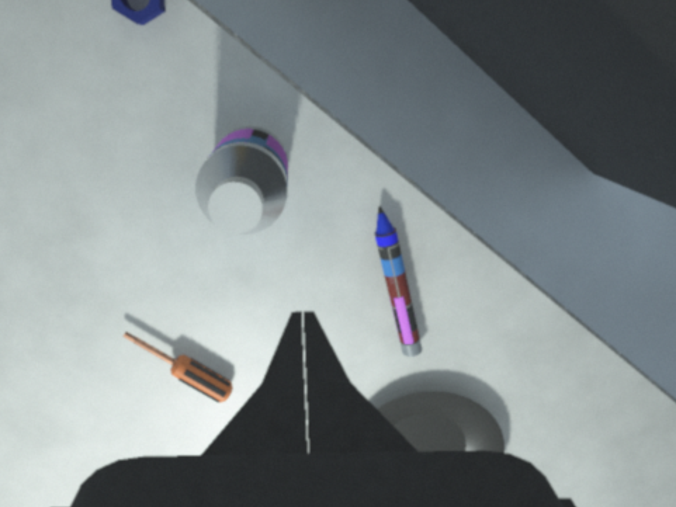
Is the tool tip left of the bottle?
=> nope
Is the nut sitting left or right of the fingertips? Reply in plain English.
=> To reach the nut, the hand has to go left.
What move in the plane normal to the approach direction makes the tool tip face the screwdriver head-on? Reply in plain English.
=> The sideways and vertical offset from the gripper's axis to the screwdriver is 3.6 inches to the left and 7.0 inches down.
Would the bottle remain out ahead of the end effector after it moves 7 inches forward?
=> nope
